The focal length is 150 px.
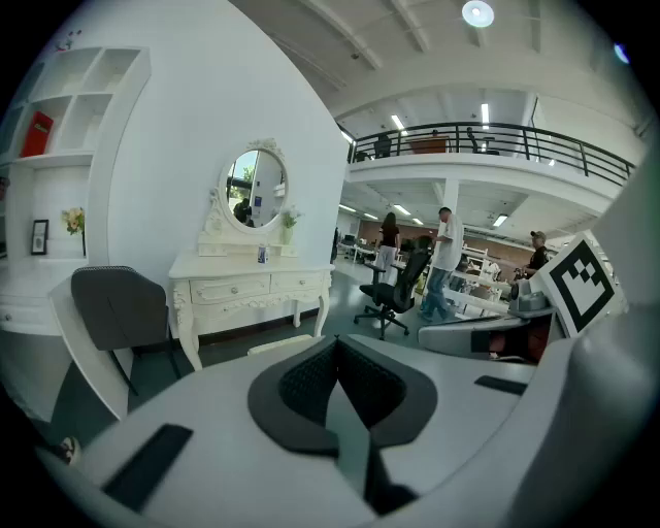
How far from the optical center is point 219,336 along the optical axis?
1.03 metres

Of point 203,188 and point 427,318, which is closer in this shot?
point 203,188

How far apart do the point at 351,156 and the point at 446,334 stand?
176.82 inches

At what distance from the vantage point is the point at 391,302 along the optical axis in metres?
1.48

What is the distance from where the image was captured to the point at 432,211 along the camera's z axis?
4.66m

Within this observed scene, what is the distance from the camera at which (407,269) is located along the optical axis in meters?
1.40

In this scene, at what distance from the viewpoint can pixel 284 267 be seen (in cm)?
86.1

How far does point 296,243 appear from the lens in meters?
1.33

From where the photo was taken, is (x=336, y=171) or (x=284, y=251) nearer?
(x=284, y=251)

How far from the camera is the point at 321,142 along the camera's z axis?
1.23 metres

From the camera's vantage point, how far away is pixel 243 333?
1.19 meters

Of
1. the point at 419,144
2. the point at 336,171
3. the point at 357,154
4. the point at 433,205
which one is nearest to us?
the point at 336,171

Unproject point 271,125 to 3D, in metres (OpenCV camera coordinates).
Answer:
(-0.441, -1.003, 0.886)

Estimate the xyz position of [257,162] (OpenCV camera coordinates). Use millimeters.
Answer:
(-529, -706, 937)

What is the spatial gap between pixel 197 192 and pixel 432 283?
2986mm

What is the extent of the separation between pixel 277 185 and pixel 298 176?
0.636 ft

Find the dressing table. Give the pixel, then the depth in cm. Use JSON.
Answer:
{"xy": [250, 296], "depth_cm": 75.7}

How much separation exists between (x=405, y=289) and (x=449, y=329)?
1520mm
